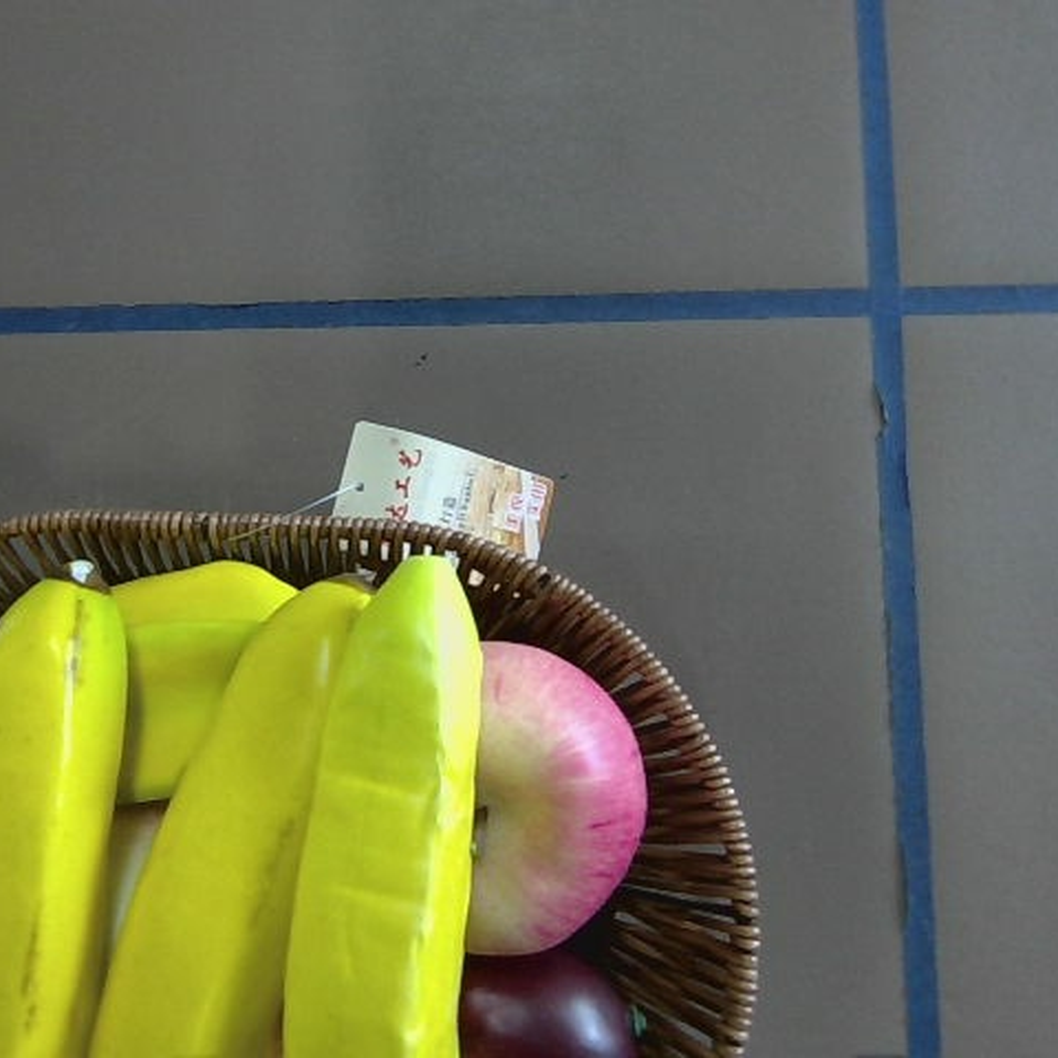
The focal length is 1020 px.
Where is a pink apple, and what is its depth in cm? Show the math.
Position in the image: (558, 832)
Edges: (551, 944), (568, 662)
Size in pixels = sqrt((568 - 551)**2 + (944 - 662)**2) = 283 px
Real size ~ 7.2 cm
Distance from the camera = focal length * real size / size in pixels = 1020 * 7.2 / 283 = 26.0 cm
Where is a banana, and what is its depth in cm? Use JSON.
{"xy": [9, 913], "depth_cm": 23.1}
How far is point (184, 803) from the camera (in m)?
0.246
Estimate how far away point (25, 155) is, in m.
0.384
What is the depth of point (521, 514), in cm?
34.4
